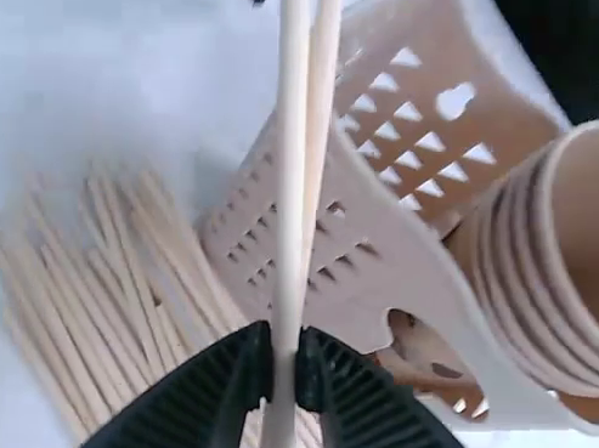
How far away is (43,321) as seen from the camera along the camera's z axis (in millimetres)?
255

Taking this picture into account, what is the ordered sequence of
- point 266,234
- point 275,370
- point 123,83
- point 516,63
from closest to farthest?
point 275,370, point 266,234, point 123,83, point 516,63

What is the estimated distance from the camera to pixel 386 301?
0.615 ft

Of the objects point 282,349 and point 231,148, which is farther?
point 231,148

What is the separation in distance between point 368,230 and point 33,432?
177 mm

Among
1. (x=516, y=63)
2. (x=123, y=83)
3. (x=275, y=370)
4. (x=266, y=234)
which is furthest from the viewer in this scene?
(x=516, y=63)

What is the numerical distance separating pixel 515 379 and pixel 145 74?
25.5 cm

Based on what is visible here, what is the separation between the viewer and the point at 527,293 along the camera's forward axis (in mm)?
145

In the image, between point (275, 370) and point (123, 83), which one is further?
point (123, 83)

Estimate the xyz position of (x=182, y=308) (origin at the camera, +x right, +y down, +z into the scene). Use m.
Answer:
(-0.059, 0.043, 0.278)

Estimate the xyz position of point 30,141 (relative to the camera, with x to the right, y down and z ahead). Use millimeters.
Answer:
(-134, -41, 281)

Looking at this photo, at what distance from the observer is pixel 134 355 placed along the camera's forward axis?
0.26m

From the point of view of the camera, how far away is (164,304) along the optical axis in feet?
0.90

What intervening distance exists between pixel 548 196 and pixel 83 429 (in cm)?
21.6

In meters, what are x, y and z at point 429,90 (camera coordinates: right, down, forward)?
(0.052, -0.053, 0.220)

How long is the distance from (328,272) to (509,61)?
324 millimetres

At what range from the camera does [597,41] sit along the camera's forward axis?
0.59 meters

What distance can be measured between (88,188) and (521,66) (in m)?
0.35

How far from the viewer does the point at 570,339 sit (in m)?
0.14

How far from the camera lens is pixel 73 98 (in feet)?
0.97

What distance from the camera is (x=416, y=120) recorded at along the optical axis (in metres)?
0.23

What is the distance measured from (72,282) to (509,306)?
0.20 metres

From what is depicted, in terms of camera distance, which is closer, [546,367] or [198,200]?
[546,367]
